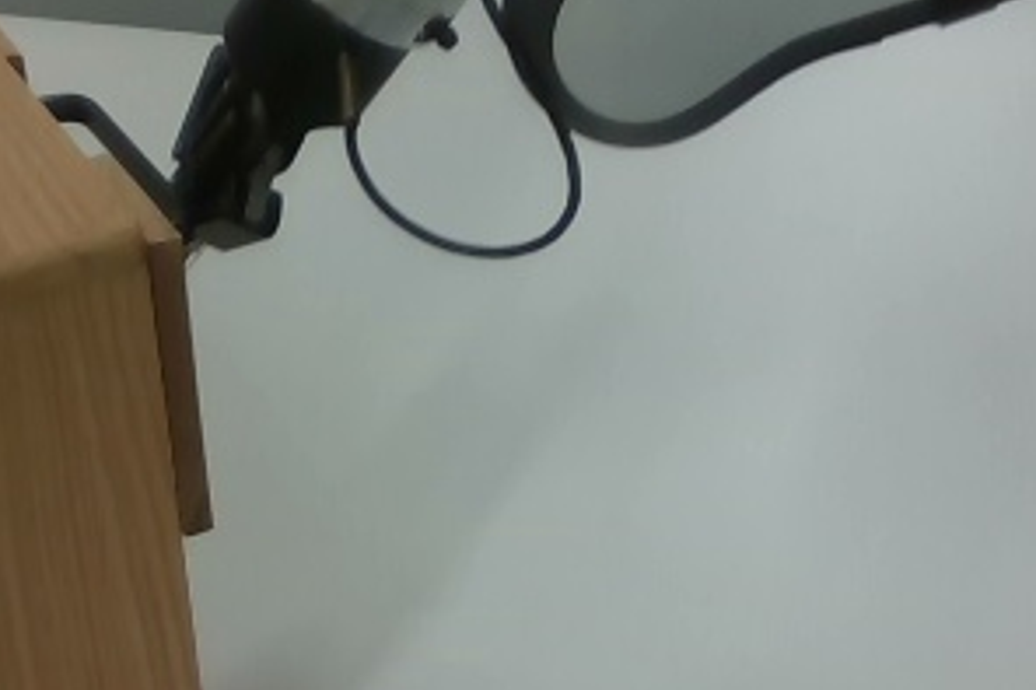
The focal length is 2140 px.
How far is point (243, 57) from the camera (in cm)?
93.1
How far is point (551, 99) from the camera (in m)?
0.822
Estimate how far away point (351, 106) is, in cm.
94.1
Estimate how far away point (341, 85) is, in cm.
92.7
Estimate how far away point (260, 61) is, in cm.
92.6
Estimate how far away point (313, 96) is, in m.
0.928
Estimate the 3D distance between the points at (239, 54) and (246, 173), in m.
0.058
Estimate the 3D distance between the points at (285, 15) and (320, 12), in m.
0.015
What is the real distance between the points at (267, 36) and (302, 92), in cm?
2.8
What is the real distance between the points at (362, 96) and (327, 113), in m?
0.017
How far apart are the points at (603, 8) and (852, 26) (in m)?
0.092
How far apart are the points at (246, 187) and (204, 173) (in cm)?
3.8
